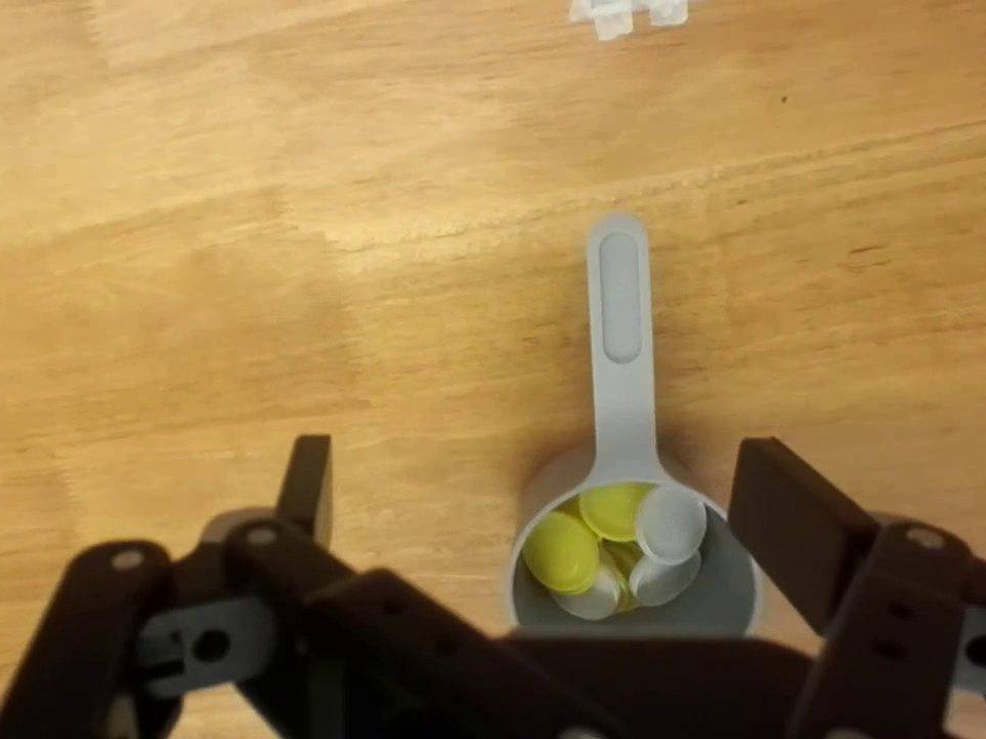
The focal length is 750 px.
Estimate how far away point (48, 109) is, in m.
0.311
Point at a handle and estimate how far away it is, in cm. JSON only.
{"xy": [619, 242], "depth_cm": 23.7}
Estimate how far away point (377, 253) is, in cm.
30.4
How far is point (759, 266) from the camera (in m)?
0.283
